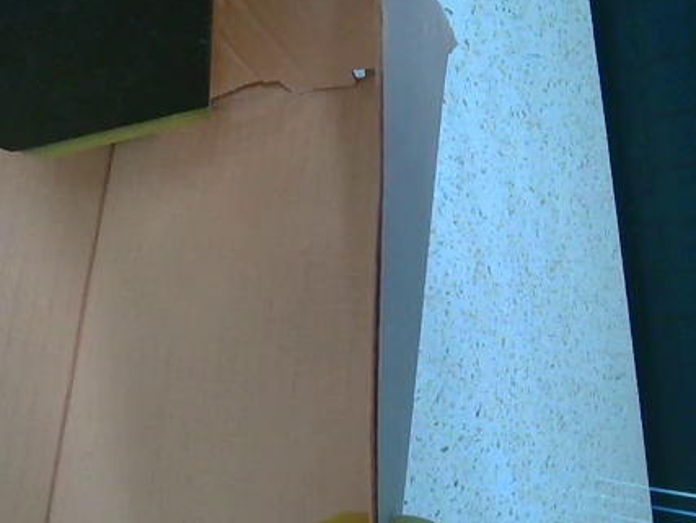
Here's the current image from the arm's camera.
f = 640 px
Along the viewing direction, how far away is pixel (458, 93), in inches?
Somewhere near 12.1 in.
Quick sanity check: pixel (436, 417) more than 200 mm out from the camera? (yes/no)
yes
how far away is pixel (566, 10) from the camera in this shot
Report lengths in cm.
About 39.9 cm.
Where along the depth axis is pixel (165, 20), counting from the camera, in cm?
It's about 8.4 cm away.
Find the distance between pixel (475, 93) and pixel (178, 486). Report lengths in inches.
Around 9.3 in, point to point.
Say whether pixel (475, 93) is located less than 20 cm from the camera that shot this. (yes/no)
no
